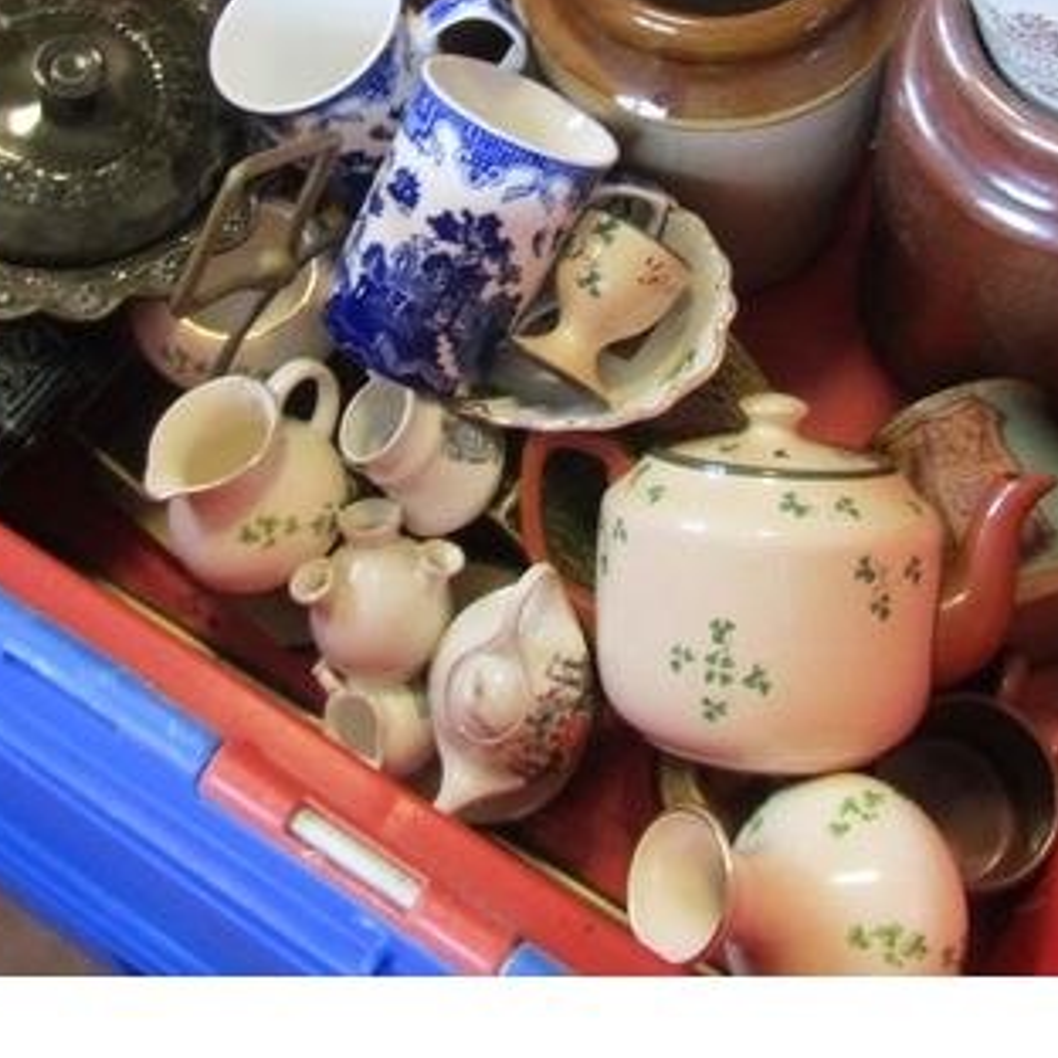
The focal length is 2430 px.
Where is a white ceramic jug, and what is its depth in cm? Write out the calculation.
Position in the image: (249, 476)
Edge pixels: (225, 591), (286, 364)
Span in pixels = sqrt((286 - 225)^2 + (591 - 364)^2) = 235 px
True span: about 9.0 cm
Distance = focal length * true span / span in pixels = 2430 * 9.0 / 235 = 93.1 cm
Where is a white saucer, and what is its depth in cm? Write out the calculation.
Position in the image: (635, 371)
Edge pixels: (496, 425), (730, 286)
Span in pixels = sqrt((730 - 496)^2 + (425 - 286)^2) = 272 px
True span: about 10.5 cm
Distance = focal length * true span / span in pixels = 2430 * 10.5 / 272 = 93.8 cm
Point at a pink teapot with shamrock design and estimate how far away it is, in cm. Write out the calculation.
Position in the image: (785, 591)
Edge pixels: (534, 551), (1008, 605)
Span in pixels = sqrt((1008 - 534)^2 + (605 - 551)^2) = 477 px
True span: about 16.6 cm
Distance = focal length * true span / span in pixels = 2430 * 16.6 / 477 = 84.6 cm
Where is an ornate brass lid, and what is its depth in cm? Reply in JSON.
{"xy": [35, 123], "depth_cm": 96.0}
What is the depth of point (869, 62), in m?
0.923
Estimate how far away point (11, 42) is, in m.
0.978
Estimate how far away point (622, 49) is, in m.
0.912
